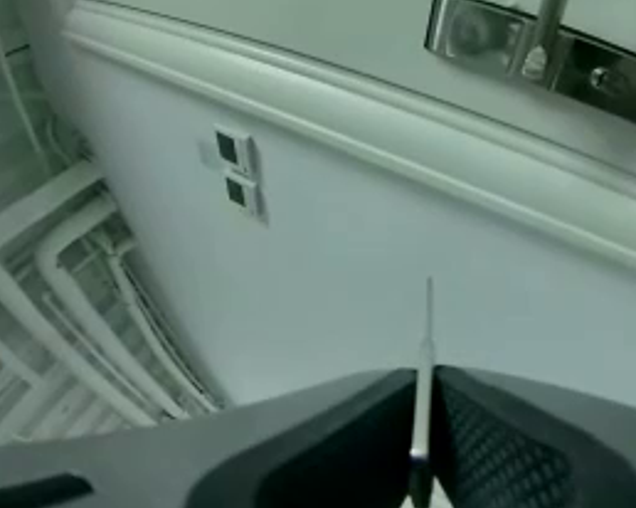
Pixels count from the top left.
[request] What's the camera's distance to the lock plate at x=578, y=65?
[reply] 26.7 centimeters
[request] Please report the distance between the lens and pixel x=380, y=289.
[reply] 73.6 centimeters
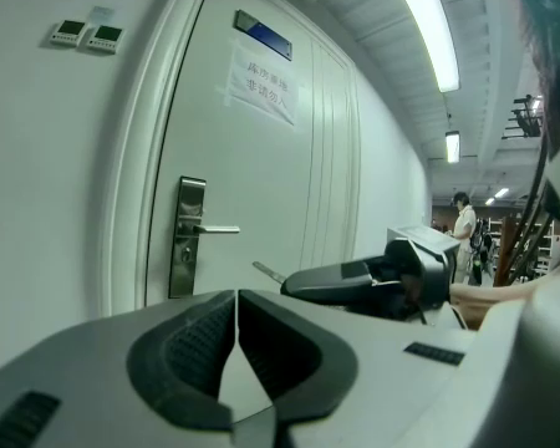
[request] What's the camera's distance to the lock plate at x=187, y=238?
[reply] 43.8 centimeters
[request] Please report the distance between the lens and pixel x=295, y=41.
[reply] 63.8 centimeters
